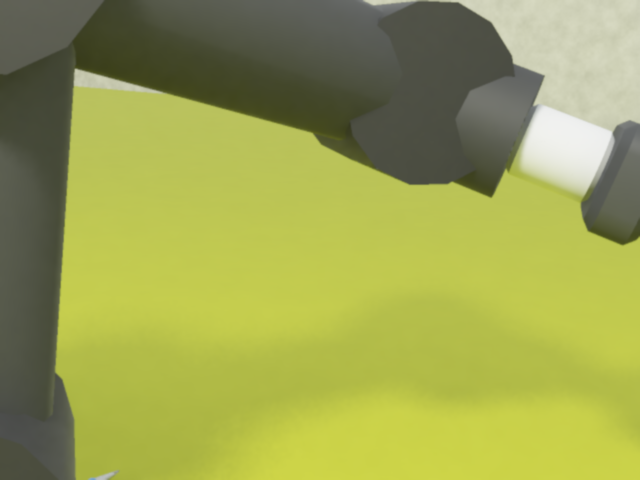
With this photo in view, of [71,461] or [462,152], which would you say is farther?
[462,152]

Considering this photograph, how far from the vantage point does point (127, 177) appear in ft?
5.832

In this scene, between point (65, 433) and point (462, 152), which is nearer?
point (65, 433)

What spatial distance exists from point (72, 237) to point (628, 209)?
949mm

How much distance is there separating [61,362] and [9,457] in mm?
470

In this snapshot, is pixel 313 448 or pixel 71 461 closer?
pixel 71 461

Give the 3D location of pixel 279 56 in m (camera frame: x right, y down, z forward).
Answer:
(-0.017, -0.078, 0.371)

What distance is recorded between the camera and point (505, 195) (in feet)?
5.688

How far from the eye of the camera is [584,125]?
448 millimetres

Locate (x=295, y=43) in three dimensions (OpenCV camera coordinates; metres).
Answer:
(-0.010, -0.084, 0.374)

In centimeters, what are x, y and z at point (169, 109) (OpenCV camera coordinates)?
(-61.7, -53.5, 357.9)

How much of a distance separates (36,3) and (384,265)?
88.8 cm

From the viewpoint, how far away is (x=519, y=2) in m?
3.406

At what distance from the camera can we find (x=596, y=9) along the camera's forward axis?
3.237 meters

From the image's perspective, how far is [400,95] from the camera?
0.427 meters

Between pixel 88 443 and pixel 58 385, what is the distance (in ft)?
0.771

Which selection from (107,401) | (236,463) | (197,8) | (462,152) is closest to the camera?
(197,8)

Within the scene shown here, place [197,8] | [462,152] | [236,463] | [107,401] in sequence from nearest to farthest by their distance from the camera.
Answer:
[197,8], [462,152], [236,463], [107,401]

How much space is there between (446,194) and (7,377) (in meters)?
1.456

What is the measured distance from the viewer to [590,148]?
44.0 cm

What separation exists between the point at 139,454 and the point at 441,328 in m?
0.387

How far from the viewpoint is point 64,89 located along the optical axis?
31.2cm

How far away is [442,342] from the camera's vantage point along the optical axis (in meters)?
0.844
